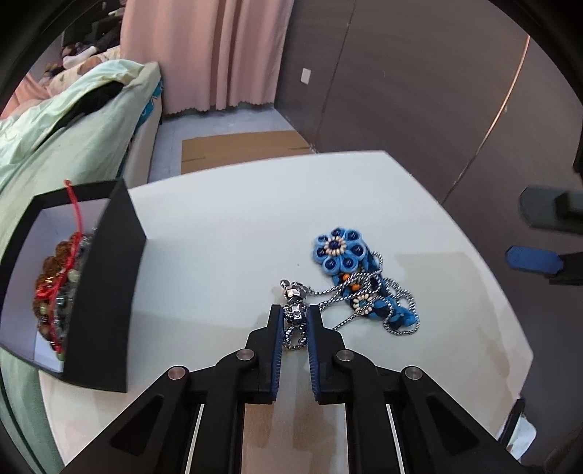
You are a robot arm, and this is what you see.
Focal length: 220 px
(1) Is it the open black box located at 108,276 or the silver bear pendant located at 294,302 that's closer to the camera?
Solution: open black box
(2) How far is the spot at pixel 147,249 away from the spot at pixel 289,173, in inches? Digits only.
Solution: 5.9
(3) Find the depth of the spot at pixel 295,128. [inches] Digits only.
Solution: 48.0
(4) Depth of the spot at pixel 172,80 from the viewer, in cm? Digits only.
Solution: 90.1
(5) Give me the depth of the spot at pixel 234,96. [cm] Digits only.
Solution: 118.3
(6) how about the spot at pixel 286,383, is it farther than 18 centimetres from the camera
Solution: No
